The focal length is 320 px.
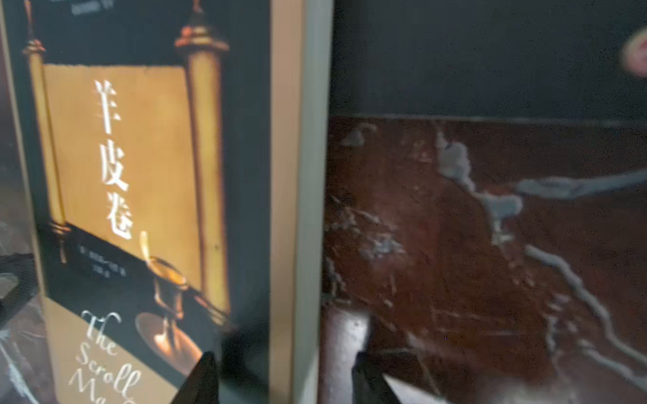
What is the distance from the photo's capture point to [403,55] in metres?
0.068

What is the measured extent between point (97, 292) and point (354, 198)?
0.111 metres

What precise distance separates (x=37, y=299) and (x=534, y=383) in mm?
239

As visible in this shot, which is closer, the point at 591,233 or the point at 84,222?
the point at 591,233

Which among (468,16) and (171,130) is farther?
(171,130)

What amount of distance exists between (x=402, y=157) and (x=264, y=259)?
0.140 ft

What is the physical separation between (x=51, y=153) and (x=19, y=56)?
0.037 metres

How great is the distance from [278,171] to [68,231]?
0.111m

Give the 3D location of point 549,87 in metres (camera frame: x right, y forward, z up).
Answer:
(0.038, 0.061, 0.019)

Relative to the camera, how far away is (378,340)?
102 millimetres

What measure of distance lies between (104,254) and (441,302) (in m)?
0.116

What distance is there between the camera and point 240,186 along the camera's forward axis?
0.254 feet

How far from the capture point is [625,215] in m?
0.075

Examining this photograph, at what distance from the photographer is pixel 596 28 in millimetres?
56

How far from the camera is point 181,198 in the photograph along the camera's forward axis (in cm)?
8.8

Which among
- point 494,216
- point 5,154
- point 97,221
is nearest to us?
point 494,216

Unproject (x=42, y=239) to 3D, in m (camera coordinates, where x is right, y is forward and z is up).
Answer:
(-0.131, 0.136, -0.017)

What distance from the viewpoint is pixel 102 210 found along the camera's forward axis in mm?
108

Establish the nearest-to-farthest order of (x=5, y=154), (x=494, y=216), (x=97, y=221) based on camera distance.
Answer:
(x=494, y=216), (x=97, y=221), (x=5, y=154)

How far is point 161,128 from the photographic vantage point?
0.086m

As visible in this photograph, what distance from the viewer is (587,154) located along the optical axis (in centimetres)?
7.4

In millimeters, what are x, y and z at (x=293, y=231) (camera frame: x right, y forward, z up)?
(-7, 74, -6)
